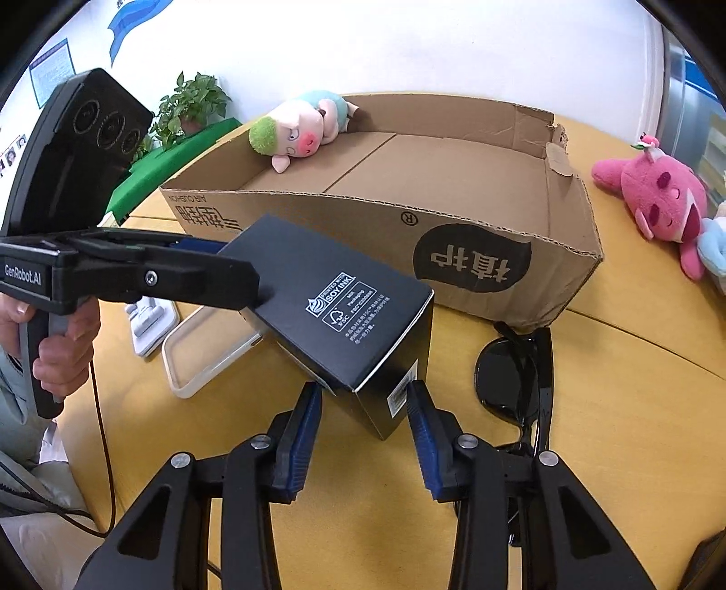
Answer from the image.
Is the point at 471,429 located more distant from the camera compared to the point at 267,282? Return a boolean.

True

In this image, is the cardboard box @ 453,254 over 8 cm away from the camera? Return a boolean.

True

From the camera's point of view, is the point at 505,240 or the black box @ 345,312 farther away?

The point at 505,240.

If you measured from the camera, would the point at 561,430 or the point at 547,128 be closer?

The point at 561,430.

